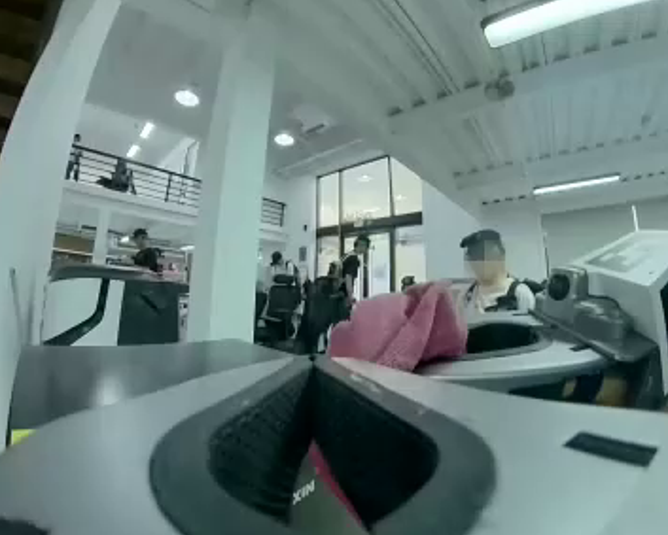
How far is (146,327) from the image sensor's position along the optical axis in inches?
49.94

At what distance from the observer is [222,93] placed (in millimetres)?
1242

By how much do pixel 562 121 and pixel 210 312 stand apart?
11.533 feet

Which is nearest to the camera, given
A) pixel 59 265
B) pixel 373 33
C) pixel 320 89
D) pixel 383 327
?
pixel 383 327

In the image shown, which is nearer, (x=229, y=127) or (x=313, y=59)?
(x=229, y=127)

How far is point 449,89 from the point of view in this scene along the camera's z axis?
6.601 feet

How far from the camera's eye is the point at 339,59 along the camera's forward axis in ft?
5.66

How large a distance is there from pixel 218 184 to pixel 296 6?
122.1cm

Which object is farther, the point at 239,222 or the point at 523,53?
the point at 523,53

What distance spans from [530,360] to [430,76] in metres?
2.40

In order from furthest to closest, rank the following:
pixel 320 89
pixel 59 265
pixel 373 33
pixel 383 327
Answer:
pixel 320 89, pixel 373 33, pixel 59 265, pixel 383 327

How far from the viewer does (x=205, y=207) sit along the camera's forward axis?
3.961ft

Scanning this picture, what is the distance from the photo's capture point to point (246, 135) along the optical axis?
3.946 ft

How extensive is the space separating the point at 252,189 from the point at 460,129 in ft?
8.09

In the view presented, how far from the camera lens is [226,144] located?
3.701ft

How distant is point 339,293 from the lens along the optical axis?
2583mm

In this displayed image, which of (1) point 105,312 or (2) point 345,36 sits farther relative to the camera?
(2) point 345,36

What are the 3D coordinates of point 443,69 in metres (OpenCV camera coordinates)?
(0.865, -1.458, 1.776)

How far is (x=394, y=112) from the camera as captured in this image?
239.8 centimetres

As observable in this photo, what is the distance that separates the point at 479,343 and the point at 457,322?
6.0 centimetres

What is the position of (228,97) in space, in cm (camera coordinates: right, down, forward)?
(-52.0, -83.3, 118.9)

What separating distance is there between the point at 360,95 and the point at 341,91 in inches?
10.11

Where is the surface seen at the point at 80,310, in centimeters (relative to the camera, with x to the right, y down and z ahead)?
(-116.0, 25.0, 105.5)
